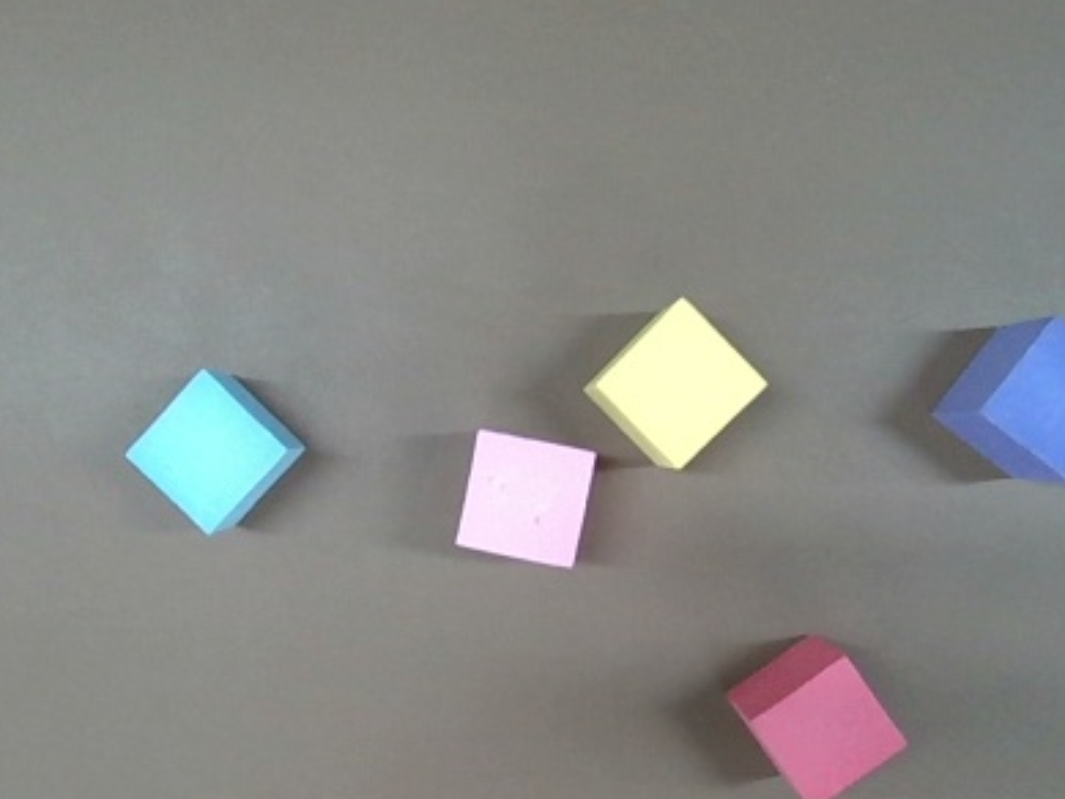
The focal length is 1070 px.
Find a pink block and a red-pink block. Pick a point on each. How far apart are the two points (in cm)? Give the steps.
Pink block: pixel (527, 502), depth: about 53.3 cm
Red-pink block: pixel (811, 710), depth: about 54.4 cm
Gap in the image plane: about 18.1 cm
Depth gap = 54.4 - 53.3 = 1.1 cm
Straight-line distance = sqrt(gap in the image plane^2 + depth gap^2) = sqrt(18.1^2 + 1.1^2) = 18.1 cm
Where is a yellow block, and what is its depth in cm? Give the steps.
Pixel: (677, 381)
Edges: (628, 433), (723, 338)
Apparent size = sqrt((723 - 628)^2 + (433 - 338)^2) = 134 px
Real size: about 6.5 cm
Depth = focal length * real size / apparent size = 1070 * 6.5 / 134 = 51.9 cm
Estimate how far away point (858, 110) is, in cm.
56.5
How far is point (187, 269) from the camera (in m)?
0.58
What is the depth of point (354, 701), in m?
0.61
